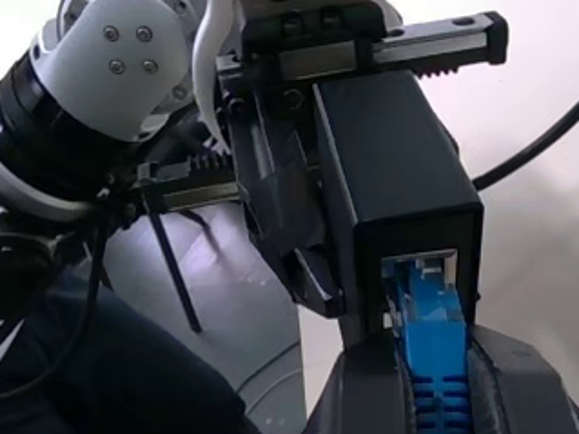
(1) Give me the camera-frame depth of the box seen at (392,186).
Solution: Around 10.9 cm
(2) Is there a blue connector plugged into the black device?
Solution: Yes, a blue connector is plugged into the black device.
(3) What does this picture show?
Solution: A close view of a gripper's dark fingers at a blue connector in the socket of a black box-shaped device, which is held by another gripper on a white and black robot arm.
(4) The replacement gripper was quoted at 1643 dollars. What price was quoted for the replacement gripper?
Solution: The replacement gripper was quoted at 1643 dollars.
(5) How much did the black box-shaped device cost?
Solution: The photo doesn't show what the device cost, so I can't tell.
